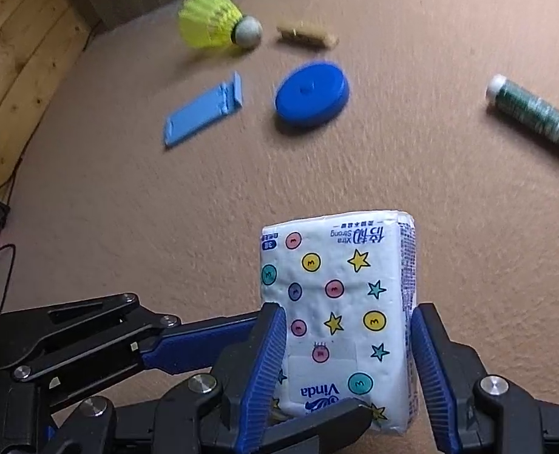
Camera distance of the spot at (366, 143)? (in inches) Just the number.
8.3
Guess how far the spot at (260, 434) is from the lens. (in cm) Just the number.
8.1
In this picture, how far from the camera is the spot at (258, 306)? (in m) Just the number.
0.208
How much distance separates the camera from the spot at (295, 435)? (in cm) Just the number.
9.0
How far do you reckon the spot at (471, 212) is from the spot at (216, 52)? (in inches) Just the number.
11.2
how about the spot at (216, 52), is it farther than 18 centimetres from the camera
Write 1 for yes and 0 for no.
1
